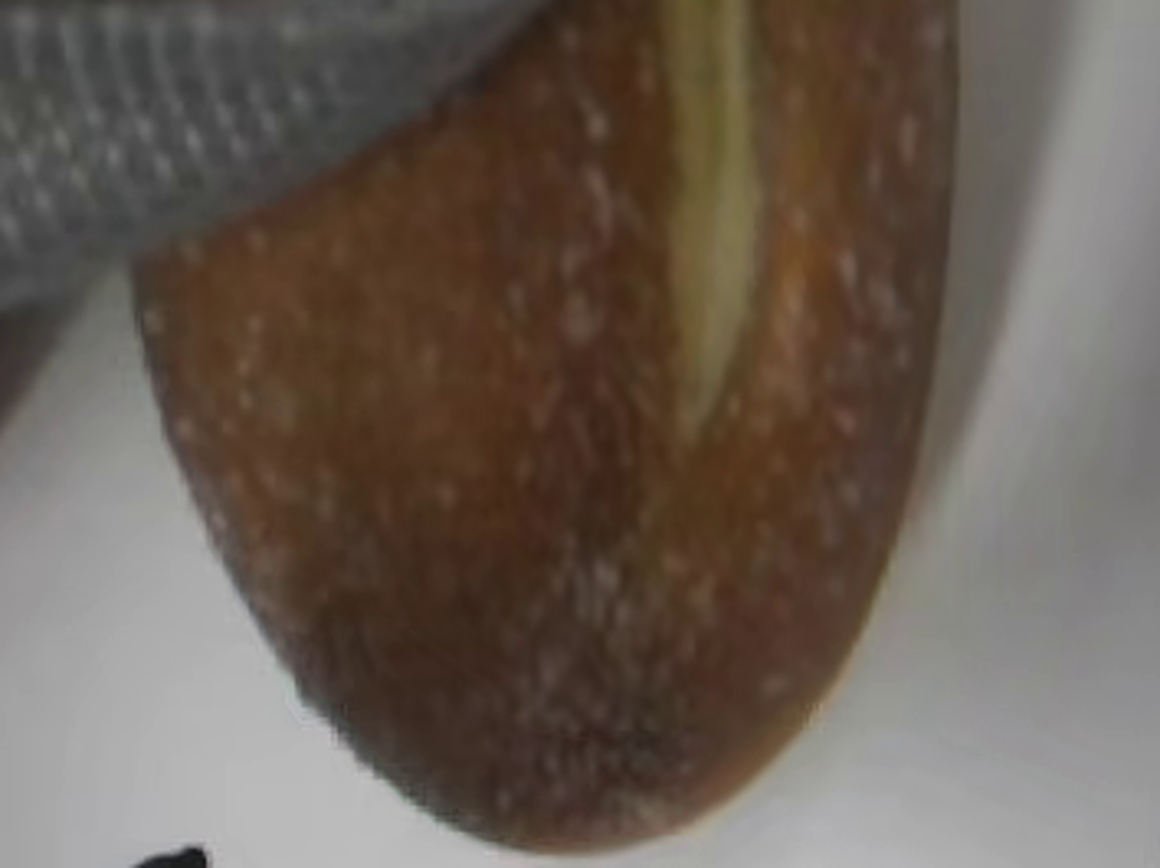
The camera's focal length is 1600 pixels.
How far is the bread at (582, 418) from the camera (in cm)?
12.3
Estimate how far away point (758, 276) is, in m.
0.113
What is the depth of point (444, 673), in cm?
12.6
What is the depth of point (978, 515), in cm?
16.6
